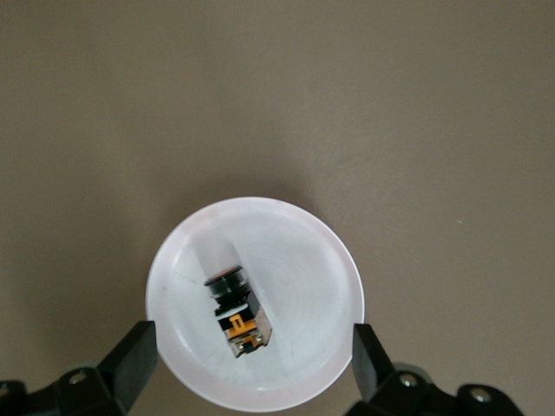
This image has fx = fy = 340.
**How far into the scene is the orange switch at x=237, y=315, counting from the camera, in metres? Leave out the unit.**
0.260

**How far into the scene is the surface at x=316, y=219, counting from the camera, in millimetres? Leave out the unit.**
275

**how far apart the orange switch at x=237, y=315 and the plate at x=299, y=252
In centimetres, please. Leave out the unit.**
7.2

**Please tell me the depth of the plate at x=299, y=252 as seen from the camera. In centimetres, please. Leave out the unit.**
28.6

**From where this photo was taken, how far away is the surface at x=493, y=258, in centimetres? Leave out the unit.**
28.1

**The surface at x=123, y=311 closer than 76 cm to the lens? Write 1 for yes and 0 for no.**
1

